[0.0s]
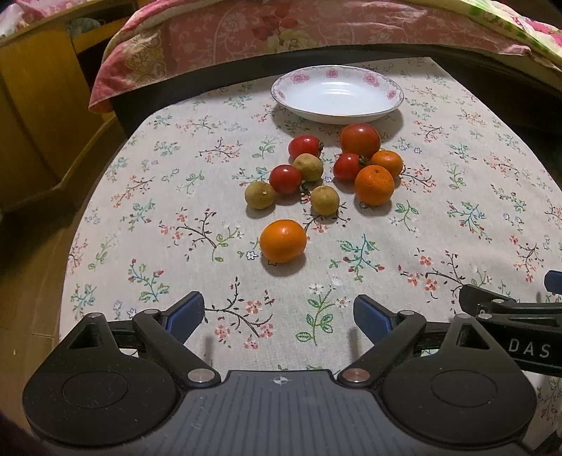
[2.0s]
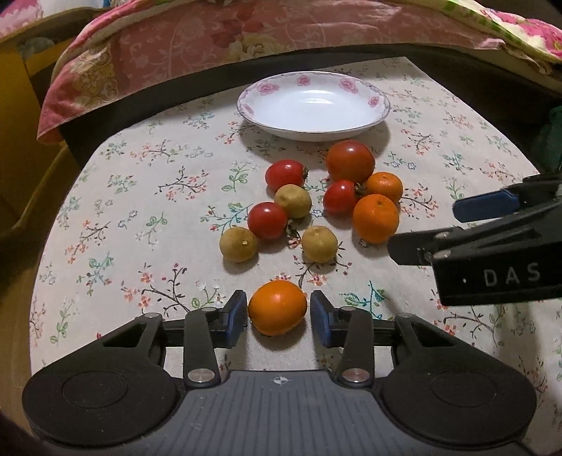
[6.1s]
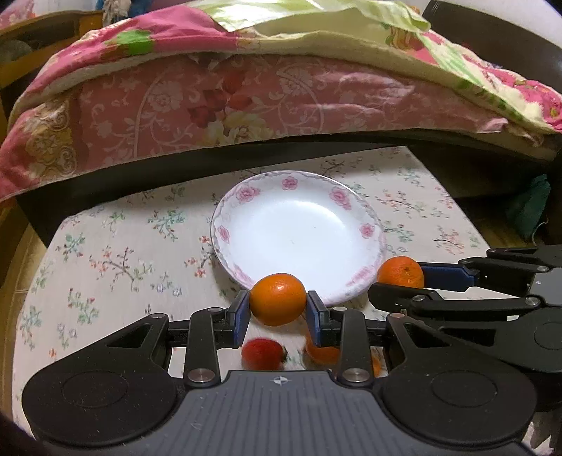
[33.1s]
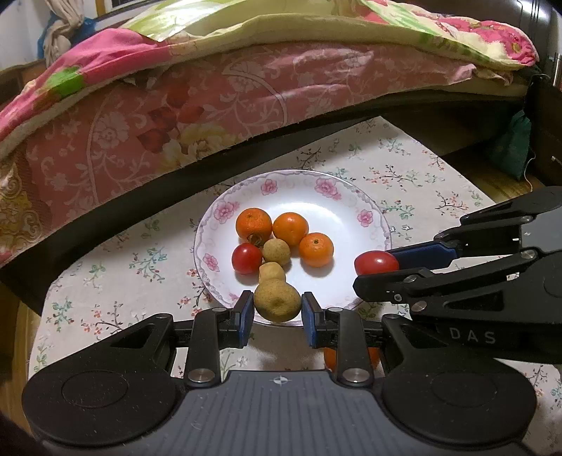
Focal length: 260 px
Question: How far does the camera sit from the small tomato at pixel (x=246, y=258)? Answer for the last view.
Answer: ~22.5 centimetres.

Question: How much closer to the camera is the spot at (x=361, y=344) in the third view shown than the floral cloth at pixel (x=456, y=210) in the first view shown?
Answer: 13.7 centimetres.

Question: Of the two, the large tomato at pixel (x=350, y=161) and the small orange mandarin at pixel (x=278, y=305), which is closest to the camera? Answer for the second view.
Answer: The small orange mandarin.

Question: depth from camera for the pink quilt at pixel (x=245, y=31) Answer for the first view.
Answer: ~33.8 centimetres.

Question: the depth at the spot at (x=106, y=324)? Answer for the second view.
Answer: ~16.0 centimetres.

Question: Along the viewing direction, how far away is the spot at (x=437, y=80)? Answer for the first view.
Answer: ~37.6 centimetres.

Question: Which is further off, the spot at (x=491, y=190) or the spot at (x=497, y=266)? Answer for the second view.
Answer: The spot at (x=491, y=190).

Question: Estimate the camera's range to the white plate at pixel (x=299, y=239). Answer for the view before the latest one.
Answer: ~29.0 centimetres.

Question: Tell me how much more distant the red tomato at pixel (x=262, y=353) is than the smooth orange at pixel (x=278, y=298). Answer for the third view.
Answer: ~5.4 centimetres.

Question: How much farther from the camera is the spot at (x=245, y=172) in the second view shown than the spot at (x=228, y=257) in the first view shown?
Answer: 4.1 centimetres.

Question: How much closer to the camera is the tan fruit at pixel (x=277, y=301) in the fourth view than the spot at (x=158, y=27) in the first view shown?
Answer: 16.8 centimetres.

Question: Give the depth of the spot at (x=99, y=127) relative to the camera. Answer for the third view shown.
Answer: ~25.0 centimetres.

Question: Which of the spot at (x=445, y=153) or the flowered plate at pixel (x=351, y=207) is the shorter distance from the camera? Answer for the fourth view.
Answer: The flowered plate at pixel (x=351, y=207).

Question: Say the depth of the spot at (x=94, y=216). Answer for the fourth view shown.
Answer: ~25.6 centimetres.

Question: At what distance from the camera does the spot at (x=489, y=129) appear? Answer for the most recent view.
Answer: ~63.4 centimetres.

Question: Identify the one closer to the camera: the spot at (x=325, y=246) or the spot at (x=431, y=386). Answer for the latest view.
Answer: The spot at (x=431, y=386).

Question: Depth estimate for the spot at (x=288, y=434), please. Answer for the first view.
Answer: ~4.2 centimetres.

